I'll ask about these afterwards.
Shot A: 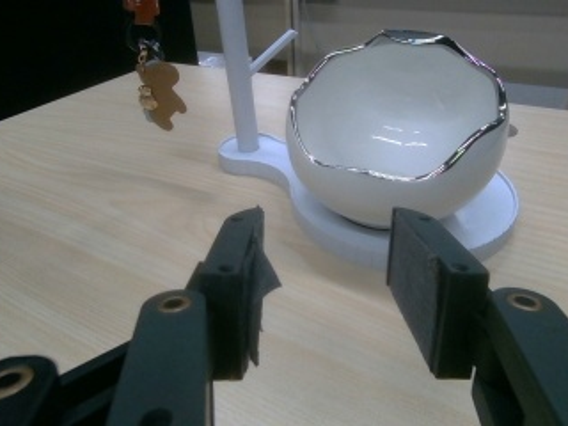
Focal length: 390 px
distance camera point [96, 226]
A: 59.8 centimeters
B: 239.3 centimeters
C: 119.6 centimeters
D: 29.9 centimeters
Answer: D
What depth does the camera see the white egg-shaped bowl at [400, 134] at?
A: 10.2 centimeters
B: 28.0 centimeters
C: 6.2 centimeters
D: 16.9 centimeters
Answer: B
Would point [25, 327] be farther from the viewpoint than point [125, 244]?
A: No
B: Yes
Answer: A
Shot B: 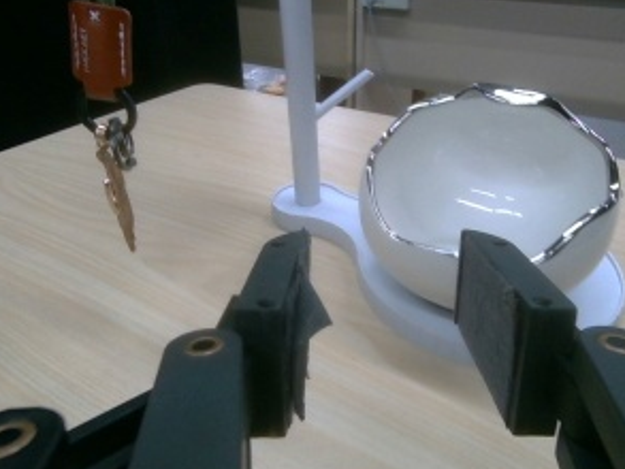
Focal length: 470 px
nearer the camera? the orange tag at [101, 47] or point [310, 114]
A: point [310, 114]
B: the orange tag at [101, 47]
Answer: B
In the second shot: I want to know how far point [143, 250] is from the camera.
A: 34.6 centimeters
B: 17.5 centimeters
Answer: A
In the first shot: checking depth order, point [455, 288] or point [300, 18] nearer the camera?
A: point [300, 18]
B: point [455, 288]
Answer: B
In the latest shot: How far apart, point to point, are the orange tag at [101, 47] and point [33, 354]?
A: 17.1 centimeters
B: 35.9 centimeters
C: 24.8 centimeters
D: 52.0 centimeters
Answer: A
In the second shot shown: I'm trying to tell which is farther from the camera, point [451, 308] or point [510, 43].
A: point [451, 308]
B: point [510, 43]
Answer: B
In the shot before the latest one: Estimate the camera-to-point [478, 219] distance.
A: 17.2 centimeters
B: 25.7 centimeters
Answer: B
